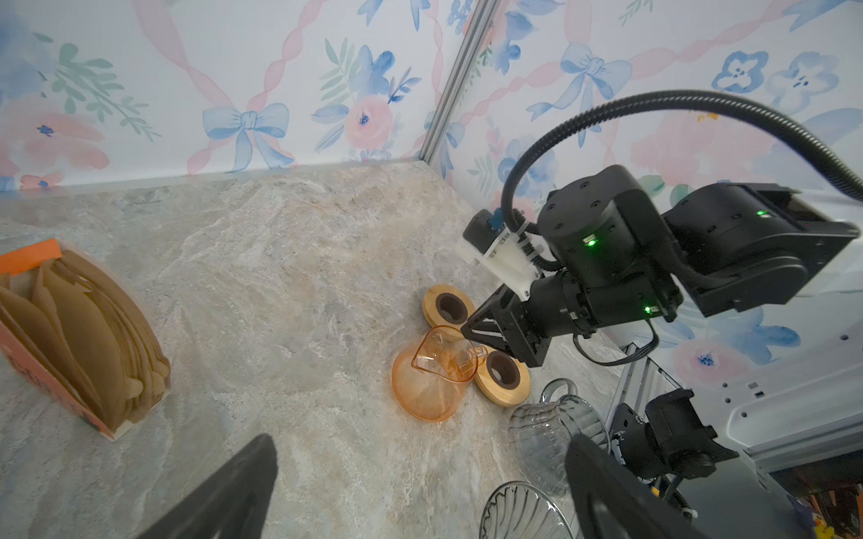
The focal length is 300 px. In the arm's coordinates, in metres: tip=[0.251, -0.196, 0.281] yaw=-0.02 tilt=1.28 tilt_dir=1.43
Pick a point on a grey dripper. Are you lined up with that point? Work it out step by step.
Grey dripper: at (522, 513)
Where the gripper would land if it went straight down: below the image
Offset right in the image ≈ 0.201 m
Offset up in the image ≈ 0.028 m
Image right, in the arm's axes = (cos(yaw), sin(yaw)) = (cos(-0.02), sin(-0.02)) = (1.000, -0.020)
Image up, in the arm's axes = (-sin(yaw), cos(yaw)) = (0.020, 1.000)
Move = offset right × image right + offset up × image up = 0.201 × (1.000, -0.020) + 0.028 × (0.020, 1.000) = (0.202, 0.024) m
Goal = tip + move = (0.251, -0.196) + (0.202, 0.024) = (0.453, -0.172) m
Distance to move = √(0.202² + 0.024²) = 0.203 m
Lined up (within 0.02 m)? 0.203 ≥ 0.02, so no
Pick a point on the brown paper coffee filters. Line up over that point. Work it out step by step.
Brown paper coffee filters: at (84, 327)
Where the gripper would land if it went straight down: below the image
Offset right in the image ≈ -0.213 m
Offset up in the image ≈ 0.116 m
Image right, in the arm's axes = (cos(yaw), sin(yaw)) = (cos(-0.02), sin(-0.02)) = (1.000, -0.020)
Image up, in the arm's axes = (-sin(yaw), cos(yaw)) = (0.020, 1.000)
Move = offset right × image right + offset up × image up = -0.213 × (1.000, -0.020) + 0.116 × (0.020, 1.000) = (-0.211, 0.120) m
Goal = tip + move = (0.251, -0.196) + (-0.211, 0.120) = (0.040, -0.076) m
Distance to move = √((-0.211)² + 0.120²) = 0.243 m
Lined up before moving (within 0.02 m)? 0.243 ≥ 0.02, so no
